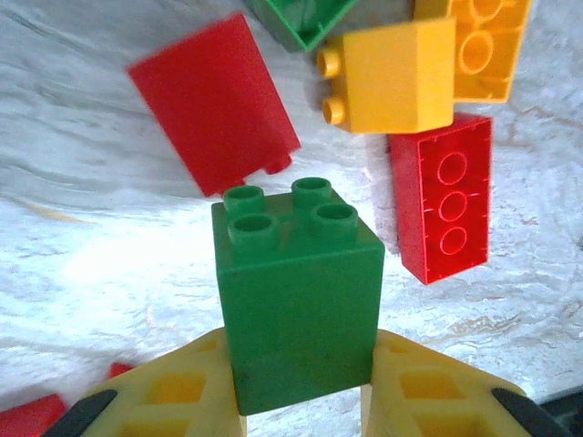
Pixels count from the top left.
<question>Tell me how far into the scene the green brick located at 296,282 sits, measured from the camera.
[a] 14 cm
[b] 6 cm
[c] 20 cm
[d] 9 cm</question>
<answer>b</answer>
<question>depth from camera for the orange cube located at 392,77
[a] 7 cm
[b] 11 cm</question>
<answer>b</answer>
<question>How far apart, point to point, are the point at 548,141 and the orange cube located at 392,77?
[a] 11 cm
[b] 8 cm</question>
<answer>a</answer>
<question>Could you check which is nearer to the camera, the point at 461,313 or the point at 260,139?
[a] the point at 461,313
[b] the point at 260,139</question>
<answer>b</answer>
